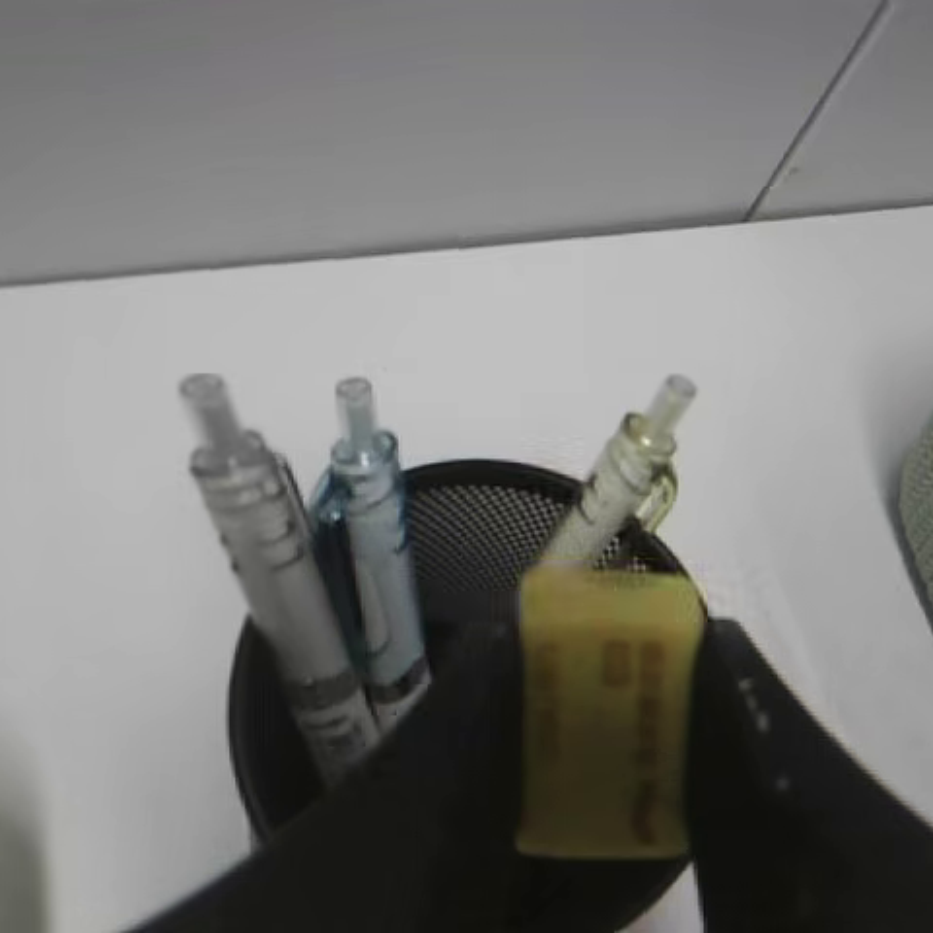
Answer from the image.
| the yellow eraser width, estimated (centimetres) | 1.8 |
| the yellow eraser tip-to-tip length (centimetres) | 3.4 |
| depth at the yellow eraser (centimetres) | 10.6 |
